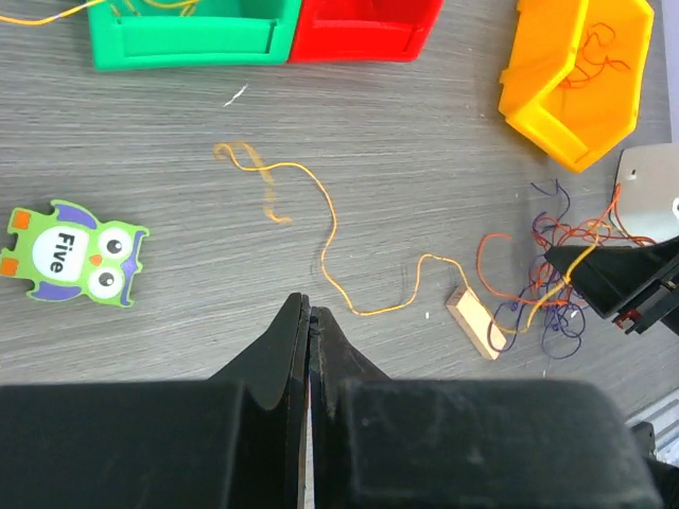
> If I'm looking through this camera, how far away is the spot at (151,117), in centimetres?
28.4cm
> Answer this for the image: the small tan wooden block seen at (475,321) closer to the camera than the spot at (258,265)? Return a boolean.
False
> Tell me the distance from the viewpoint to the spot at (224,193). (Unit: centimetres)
30.9cm
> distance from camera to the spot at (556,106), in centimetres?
52.6cm
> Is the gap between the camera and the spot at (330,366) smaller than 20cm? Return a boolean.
True
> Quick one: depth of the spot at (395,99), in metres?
0.396m
